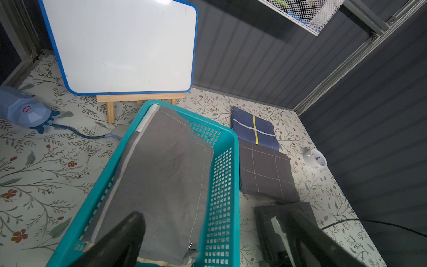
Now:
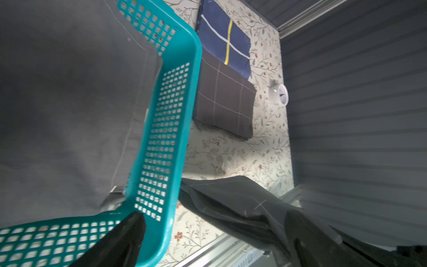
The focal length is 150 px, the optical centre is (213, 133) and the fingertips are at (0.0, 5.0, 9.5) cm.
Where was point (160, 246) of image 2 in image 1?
out of view
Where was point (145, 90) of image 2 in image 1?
[206, 169]
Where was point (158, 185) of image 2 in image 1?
[221, 247]
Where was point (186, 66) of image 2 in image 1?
[230, 150]
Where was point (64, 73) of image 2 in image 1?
[171, 165]
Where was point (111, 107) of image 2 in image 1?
[190, 181]
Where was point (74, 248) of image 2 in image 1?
out of view
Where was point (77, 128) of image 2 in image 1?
[173, 196]
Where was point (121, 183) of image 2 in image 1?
[195, 241]
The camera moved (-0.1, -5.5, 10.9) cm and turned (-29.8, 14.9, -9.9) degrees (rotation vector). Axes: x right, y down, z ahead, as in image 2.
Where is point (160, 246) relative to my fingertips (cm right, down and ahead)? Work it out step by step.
Match in image 1: out of view, so can't triangulate
Depth ≈ 19.6 cm
Right of the camera ≈ -7.0 cm
Down from the camera ≈ 13.9 cm
From the fingertips = (right, down, depth) - fingertips = (-7.0, 13.9, 19.6) - (0.0, 5.0, 9.5) = (-7.0, 8.9, 10.1) cm
If I closed now, would that point be between the fingertips? no
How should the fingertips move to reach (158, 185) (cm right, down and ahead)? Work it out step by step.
Match in image 1: (221, 247)
Lens distortion: small, but non-square pixels can throw off triangulation
Depth ≈ 23.7 cm
Right of the camera ≈ -8.7 cm
Down from the camera ≈ 7.7 cm
From the fingertips = (right, down, depth) - fingertips = (-8.7, 7.7, 23.7) - (0.0, 5.0, 9.5) = (-8.7, 2.7, 14.2) cm
If I closed now, would that point be between the fingertips? no
